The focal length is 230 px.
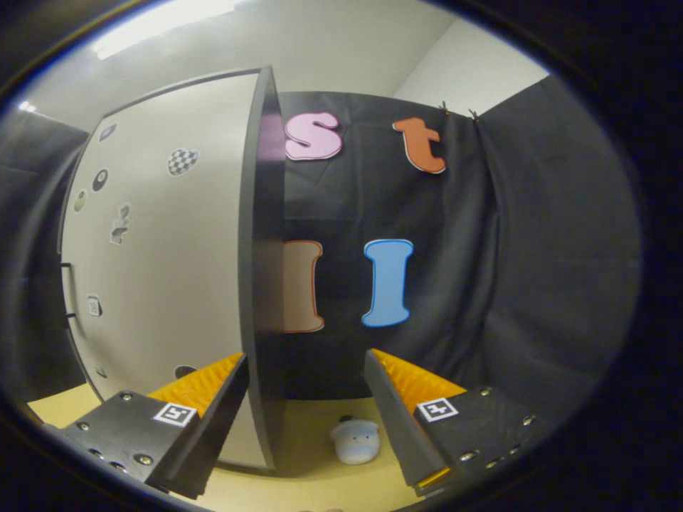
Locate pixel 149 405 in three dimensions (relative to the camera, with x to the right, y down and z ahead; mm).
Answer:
(-75, 71, 49)

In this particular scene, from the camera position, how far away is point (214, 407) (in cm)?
7.1

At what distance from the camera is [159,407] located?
0.168 ft

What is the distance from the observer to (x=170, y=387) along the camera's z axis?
0.075m

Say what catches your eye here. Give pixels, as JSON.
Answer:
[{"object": "dark handle", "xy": [66, 289]}, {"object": "cabinet door", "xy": [167, 270]}, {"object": "small pale-blue soft toy", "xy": [356, 441]}]

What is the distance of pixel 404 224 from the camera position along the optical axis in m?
0.741

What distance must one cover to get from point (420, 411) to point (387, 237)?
682mm

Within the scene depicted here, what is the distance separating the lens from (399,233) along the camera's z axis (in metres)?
0.738

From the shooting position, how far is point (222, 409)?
0.076 meters

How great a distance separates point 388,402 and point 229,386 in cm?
8.4

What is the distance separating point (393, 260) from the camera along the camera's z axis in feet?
2.406

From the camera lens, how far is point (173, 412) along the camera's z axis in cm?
5.2

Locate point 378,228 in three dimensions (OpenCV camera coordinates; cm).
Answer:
(11.6, -9.8, 72.4)
